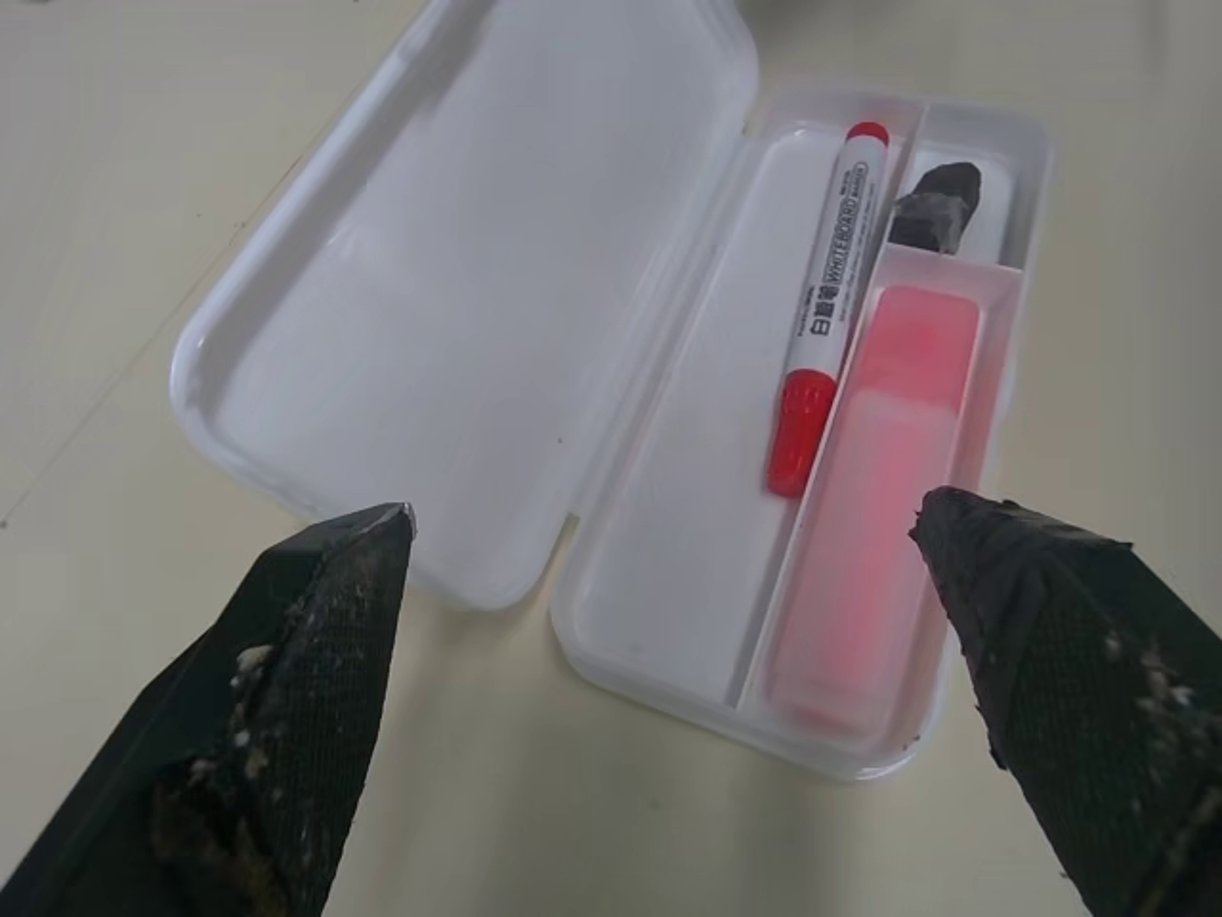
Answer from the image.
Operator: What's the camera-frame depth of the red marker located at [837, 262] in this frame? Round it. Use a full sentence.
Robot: The camera sees the red marker located at [837, 262] at a depth of 8 inches.
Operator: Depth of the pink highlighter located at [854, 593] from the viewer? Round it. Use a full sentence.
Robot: The pink highlighter located at [854, 593] is at a depth of 7 inches.
